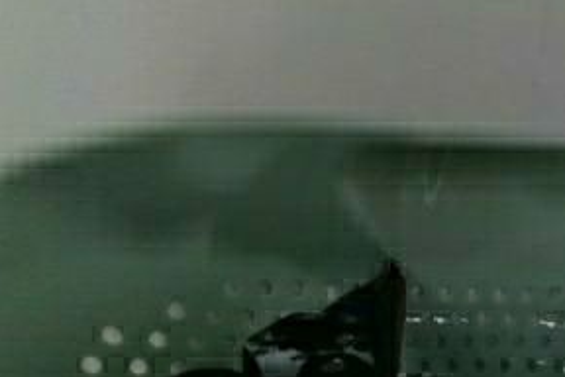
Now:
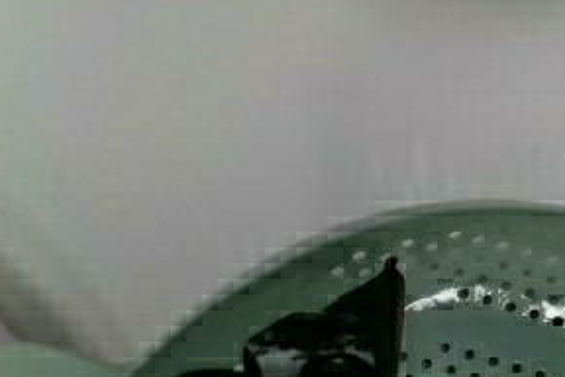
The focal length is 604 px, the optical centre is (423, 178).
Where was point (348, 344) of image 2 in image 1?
on the gripper
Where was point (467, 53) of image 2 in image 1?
out of view
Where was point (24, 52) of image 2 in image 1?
out of view
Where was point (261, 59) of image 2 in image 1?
out of view
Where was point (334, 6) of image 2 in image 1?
out of view
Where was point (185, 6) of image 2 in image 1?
out of view
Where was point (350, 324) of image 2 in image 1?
on the gripper
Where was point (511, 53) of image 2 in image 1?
out of view
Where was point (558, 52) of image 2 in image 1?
out of view
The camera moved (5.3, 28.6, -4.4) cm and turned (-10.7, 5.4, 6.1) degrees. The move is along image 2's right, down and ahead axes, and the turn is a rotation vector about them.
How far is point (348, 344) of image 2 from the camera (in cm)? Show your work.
Same point in image 1: it moves with the camera, so can't triangulate
Depth by eye: about 12.1 cm
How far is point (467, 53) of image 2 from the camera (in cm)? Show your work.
Same point in image 1: out of view, so can't triangulate
Depth by eye: about 20.8 cm
